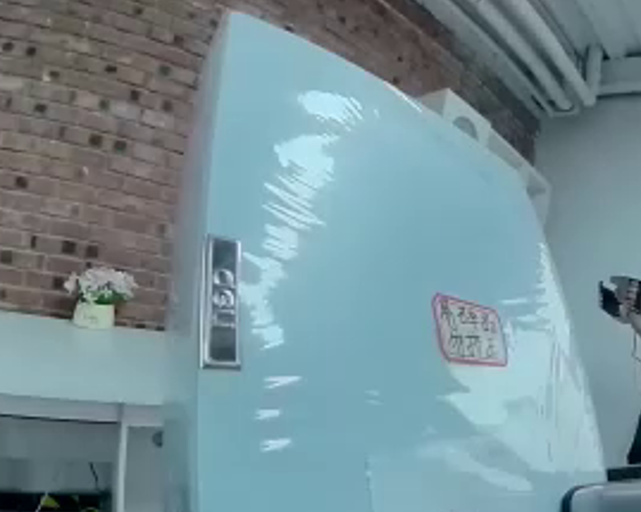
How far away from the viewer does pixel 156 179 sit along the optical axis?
3.813 feet

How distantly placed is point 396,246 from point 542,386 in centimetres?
8.6

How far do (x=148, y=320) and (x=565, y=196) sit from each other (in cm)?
245.7

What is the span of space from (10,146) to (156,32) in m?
0.59

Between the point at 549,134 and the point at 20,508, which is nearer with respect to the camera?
the point at 20,508

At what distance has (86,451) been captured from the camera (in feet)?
3.02

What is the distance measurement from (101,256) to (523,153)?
2.50 m

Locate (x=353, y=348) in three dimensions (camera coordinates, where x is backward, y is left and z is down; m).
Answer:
(-0.097, -0.009, 0.025)

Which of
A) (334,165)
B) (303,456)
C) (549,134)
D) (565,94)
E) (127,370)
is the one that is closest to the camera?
(303,456)

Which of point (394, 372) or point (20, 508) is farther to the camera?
point (20, 508)

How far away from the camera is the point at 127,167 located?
1.11 meters

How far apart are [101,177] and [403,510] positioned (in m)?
1.27

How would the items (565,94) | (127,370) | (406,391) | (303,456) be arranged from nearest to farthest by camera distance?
(303,456) < (406,391) < (127,370) < (565,94)

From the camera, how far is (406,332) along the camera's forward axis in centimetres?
10.8

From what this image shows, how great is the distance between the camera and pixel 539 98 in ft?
6.95

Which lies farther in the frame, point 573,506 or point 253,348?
point 573,506

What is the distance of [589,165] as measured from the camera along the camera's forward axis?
2.06 meters

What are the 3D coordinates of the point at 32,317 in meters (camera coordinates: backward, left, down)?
(-0.918, 0.884, 0.143)

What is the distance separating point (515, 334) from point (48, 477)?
141.1 centimetres

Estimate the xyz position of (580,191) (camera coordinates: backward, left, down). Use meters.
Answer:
(-2.071, -1.627, -0.483)

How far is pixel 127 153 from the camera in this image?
3.639ft

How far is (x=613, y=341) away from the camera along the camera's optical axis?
1.66 m

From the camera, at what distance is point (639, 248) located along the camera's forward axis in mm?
1716
